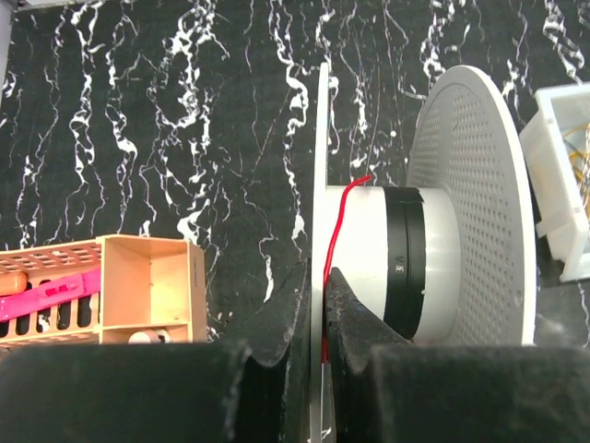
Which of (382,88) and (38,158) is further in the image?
(38,158)

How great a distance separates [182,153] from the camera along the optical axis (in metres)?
0.49

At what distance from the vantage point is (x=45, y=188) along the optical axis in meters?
0.51

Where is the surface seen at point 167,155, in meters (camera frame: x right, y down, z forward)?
(-0.153, -0.080, 0.493)

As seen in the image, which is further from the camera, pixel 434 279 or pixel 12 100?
pixel 12 100

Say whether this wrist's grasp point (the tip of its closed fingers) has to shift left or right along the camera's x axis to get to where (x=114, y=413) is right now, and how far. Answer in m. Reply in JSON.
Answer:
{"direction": "left", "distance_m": 0.023}

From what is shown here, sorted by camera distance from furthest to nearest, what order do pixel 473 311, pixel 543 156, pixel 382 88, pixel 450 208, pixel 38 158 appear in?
1. pixel 38 158
2. pixel 382 88
3. pixel 543 156
4. pixel 450 208
5. pixel 473 311

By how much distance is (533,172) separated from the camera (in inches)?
16.04

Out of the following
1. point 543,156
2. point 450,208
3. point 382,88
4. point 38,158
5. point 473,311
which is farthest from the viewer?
point 38,158

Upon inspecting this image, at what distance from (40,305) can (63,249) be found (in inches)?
4.09

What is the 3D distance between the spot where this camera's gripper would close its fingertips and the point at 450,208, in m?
0.07

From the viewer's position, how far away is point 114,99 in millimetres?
527

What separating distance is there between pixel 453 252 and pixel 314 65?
39.3cm

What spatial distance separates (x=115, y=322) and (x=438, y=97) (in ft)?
1.08

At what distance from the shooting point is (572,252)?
34.2 centimetres

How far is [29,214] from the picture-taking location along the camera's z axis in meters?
0.50

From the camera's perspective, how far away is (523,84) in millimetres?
453

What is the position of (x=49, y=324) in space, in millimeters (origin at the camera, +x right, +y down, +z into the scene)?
(-270, 113, 454)

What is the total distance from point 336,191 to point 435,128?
0.07m

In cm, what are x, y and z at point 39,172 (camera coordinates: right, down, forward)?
(-31.5, -6.1, 51.3)

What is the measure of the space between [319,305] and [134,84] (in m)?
0.51

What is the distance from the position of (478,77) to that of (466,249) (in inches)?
2.70

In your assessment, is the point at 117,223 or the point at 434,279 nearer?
the point at 434,279

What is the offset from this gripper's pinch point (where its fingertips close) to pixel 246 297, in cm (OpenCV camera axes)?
(-6.0, 6.2, 28.3)

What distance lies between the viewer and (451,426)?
1.13 inches

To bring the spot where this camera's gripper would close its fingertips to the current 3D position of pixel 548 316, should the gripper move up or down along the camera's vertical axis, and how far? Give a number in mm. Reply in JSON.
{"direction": "down", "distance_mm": 76}

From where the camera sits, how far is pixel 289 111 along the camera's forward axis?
0.49 meters
